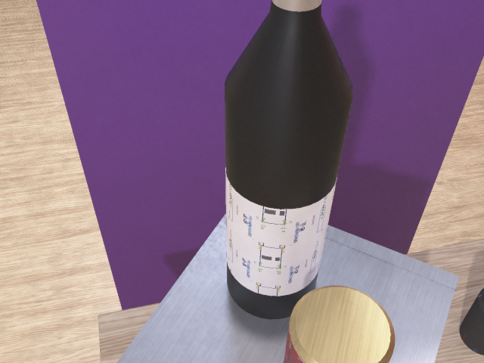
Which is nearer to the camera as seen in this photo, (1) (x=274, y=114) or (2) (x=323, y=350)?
(1) (x=274, y=114)

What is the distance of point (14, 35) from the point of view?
8.941 feet

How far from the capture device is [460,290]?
819 mm

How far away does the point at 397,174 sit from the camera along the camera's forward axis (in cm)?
121.1

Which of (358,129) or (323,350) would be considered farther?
(358,129)

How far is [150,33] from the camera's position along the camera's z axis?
82.4 cm

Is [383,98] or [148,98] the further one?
[383,98]

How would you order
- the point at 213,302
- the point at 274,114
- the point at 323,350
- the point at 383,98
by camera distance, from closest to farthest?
the point at 274,114, the point at 323,350, the point at 213,302, the point at 383,98

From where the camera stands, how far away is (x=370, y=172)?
1.183 metres

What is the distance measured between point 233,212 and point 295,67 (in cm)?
14.3

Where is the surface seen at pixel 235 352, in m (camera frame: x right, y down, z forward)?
(-0.006, 0.152, 0.474)

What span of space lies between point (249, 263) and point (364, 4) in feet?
1.957

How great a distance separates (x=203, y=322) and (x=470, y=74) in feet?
2.656

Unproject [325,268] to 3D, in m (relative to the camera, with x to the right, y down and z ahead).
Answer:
(0.085, 0.088, 0.540)

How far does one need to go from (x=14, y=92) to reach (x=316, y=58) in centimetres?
233.7

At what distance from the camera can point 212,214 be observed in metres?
1.157

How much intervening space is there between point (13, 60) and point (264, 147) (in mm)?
2537

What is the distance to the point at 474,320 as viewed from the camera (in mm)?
716

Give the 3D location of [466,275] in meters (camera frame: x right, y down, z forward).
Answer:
(0.355, 0.149, 0.839)

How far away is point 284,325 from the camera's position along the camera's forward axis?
1.619 ft

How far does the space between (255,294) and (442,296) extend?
0.188m

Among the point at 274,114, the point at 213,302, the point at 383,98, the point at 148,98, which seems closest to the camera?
the point at 274,114

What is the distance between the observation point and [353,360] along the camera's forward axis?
1.161 ft
